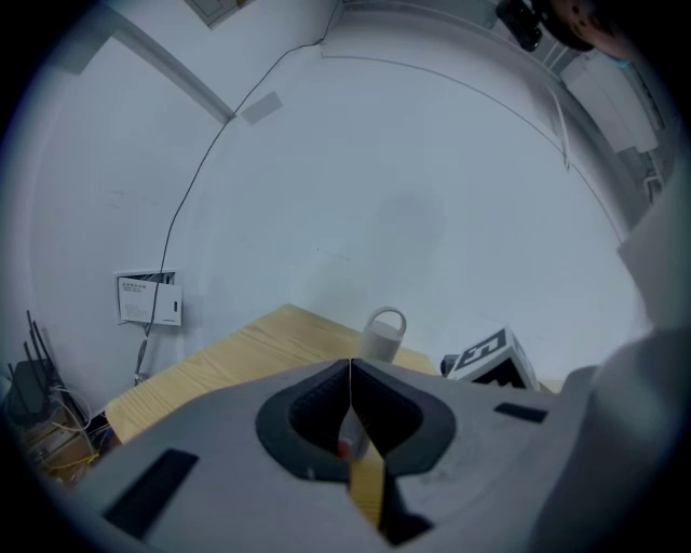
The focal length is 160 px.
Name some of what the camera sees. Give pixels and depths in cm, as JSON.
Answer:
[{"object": "container", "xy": [382, 334], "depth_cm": 21.0}]

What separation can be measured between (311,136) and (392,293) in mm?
726

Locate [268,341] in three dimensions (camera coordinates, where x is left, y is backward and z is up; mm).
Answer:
(191, -361, -160)

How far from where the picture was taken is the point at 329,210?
57.8cm

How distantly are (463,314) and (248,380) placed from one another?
71.4cm

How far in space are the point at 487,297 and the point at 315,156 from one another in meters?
0.90

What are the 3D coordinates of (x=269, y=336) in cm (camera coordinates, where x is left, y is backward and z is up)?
(19.9, -38.5, -15.6)

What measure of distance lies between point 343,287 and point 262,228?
41.2cm

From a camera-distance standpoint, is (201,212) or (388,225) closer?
(388,225)

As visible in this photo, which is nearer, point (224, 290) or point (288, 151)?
point (288, 151)

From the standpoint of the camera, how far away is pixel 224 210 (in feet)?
2.06

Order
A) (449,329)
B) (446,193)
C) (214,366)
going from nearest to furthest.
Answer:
(214,366) → (446,193) → (449,329)

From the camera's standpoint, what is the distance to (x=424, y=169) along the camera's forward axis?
52.2cm

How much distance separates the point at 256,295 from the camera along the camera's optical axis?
2.117ft

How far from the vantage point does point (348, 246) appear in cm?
58.4

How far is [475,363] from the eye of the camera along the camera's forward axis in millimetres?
104

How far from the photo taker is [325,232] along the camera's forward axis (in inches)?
23.14

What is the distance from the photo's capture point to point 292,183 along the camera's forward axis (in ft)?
1.91
